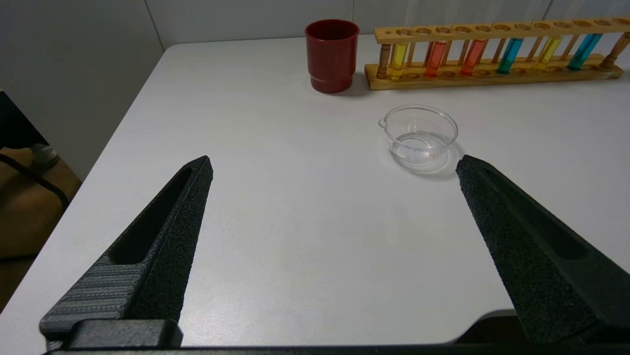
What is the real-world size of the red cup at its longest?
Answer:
0.116 metres
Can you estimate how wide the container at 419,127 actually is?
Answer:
0.087 metres
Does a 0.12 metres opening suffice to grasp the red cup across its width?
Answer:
yes
